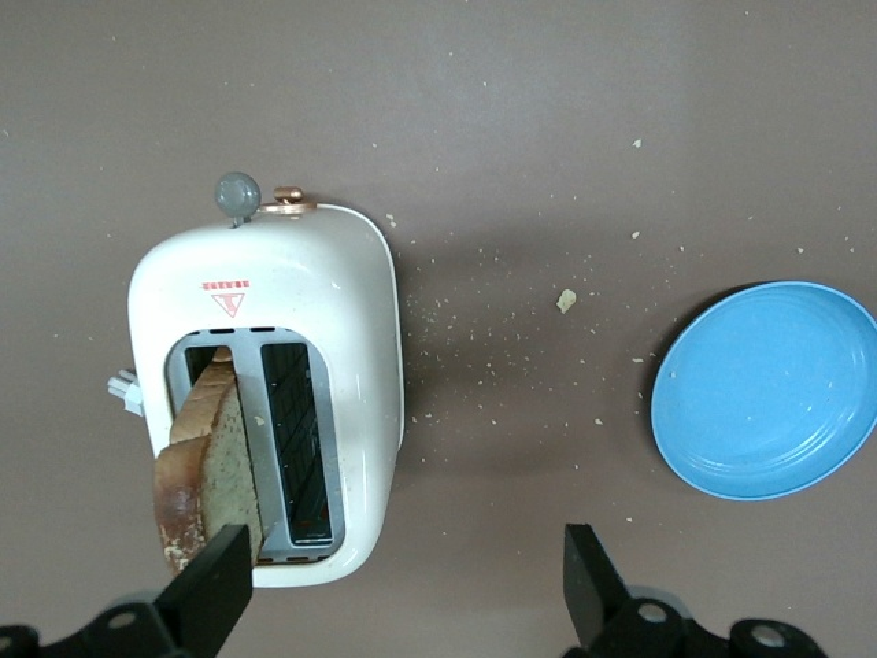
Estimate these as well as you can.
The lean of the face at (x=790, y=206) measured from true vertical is 90°.
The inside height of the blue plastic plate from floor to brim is 1.7 cm.
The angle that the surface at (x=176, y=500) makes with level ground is 25°.
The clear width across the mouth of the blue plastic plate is 19.1 cm.
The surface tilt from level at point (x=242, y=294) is 2°.
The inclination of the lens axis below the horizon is 74°.
